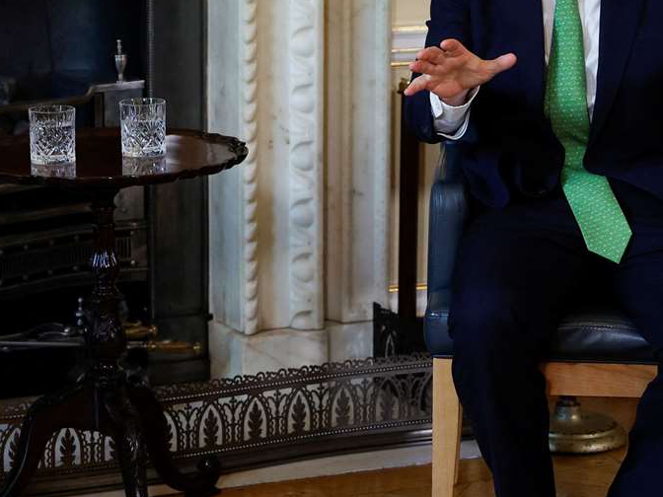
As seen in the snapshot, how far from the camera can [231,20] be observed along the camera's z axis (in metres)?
3.71

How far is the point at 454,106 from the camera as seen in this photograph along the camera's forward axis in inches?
107

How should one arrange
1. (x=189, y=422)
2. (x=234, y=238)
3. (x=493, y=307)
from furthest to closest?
(x=234, y=238)
(x=189, y=422)
(x=493, y=307)

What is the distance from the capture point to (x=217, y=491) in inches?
127

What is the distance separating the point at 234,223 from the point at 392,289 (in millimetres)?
404

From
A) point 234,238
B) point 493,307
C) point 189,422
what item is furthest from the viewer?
point 234,238

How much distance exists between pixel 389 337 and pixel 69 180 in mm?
1271

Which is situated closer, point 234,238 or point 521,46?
point 521,46

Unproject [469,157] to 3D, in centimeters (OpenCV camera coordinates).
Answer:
(22, -15, 287)

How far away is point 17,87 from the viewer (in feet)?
12.6

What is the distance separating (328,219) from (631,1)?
118 centimetres

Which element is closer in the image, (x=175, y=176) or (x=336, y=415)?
(x=175, y=176)

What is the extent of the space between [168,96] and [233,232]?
33 centimetres

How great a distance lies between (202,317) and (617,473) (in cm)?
125

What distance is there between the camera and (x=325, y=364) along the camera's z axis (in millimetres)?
3468

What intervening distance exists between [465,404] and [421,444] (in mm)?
645

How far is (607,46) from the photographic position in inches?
112

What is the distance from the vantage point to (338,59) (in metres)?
3.78

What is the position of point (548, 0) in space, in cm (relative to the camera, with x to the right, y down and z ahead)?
(35, -41, 289)

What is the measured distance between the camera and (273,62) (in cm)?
373

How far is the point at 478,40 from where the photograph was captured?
9.38 ft

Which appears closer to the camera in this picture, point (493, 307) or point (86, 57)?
point (493, 307)

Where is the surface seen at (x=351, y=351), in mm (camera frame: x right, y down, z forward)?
(45, 232, 3936)
